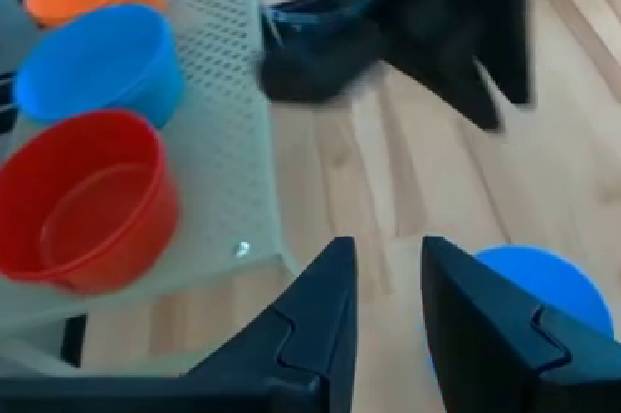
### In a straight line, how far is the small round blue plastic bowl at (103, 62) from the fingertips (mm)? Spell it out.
three hundred seventy-eight millimetres

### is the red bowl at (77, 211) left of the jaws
yes

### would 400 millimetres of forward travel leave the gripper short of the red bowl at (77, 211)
no

